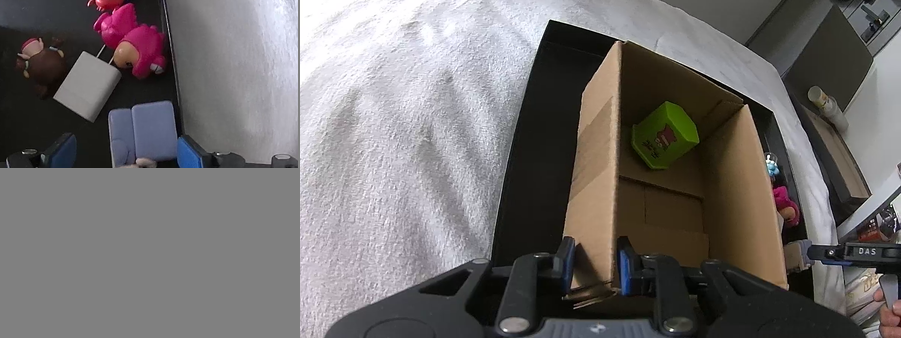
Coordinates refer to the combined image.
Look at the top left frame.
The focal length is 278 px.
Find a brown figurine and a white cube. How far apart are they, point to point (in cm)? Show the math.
Brown figurine: pixel (40, 65), depth ≈ 22.3 cm
White cube: pixel (87, 85), depth ≈ 21.9 cm
Offset across the image ≈ 4.3 cm
Depth offset = 22.3 - 21.9 = 0.4 cm
Distance = √(offset across the image² + depth offset²) = √(4.3² + 0.4²) = 4.3 cm
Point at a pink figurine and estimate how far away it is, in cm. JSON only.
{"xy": [137, 46], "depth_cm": 20.9}
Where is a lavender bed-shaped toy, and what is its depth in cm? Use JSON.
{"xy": [142, 132], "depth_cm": 17.8}
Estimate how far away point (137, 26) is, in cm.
22.6
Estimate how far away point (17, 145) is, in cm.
22.6
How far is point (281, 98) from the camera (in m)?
0.194
